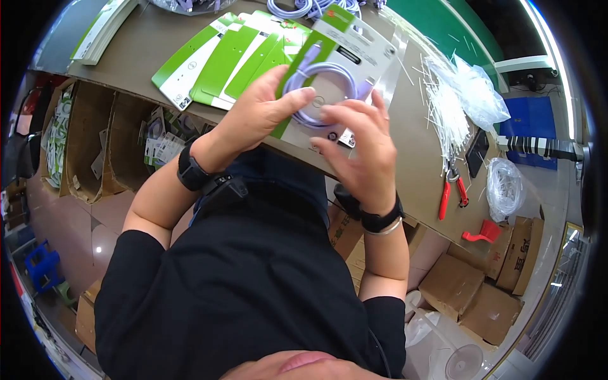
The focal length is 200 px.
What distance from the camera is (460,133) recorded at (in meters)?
0.320

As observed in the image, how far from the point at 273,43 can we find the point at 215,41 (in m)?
0.094

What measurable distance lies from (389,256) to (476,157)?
0.403 metres

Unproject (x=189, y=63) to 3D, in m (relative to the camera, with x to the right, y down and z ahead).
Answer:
(-0.173, -0.204, 0.217)

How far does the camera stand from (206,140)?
18.9 cm

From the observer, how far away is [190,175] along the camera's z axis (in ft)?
0.649

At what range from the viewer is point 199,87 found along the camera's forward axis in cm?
22.8

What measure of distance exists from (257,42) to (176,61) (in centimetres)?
13.4

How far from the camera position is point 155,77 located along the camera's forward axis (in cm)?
20.6

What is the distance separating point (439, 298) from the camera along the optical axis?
3.733ft

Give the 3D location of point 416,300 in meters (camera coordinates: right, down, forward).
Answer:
(1.119, 1.019, 1.401)

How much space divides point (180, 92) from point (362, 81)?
0.846 ft

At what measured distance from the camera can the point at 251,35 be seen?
0.223 metres

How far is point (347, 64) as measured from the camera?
0.179m

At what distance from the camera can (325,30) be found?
15.1 cm

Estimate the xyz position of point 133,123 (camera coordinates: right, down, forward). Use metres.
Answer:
(-0.649, -0.272, 0.512)
